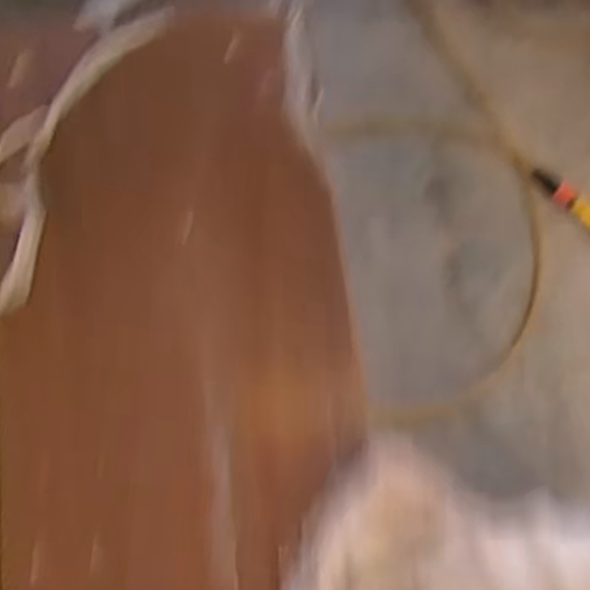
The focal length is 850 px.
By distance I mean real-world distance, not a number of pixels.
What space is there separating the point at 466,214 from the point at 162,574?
3.123 feet

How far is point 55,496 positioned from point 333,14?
1.066 meters

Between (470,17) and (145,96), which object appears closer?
(145,96)

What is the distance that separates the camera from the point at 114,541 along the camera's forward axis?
1.664ft

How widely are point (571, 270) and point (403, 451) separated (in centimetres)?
89.4

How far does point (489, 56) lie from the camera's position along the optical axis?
1.392 metres

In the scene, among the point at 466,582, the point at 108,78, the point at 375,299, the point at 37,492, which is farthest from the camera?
the point at 375,299

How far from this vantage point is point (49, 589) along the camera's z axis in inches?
19.09

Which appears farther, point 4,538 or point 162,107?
point 162,107

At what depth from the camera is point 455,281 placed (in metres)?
1.314

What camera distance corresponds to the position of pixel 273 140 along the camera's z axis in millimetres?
598

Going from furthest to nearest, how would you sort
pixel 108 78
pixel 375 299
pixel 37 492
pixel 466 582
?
pixel 375 299, pixel 108 78, pixel 37 492, pixel 466 582

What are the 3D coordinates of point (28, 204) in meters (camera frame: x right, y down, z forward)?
(-0.170, -0.057, 0.559)

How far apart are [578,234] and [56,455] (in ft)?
3.297

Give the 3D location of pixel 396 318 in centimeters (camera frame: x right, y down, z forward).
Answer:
(15.4, 3.6, 128.3)

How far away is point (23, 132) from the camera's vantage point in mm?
550

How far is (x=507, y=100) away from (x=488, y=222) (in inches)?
8.11

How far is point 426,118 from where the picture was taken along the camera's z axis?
1.366 m

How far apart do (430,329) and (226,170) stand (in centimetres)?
73.4

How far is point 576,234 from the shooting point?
1312 mm

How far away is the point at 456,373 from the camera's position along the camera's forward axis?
1249mm

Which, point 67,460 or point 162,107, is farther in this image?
point 162,107

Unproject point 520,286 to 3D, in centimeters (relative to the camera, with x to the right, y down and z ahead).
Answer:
(35.0, -1.3, 130.5)
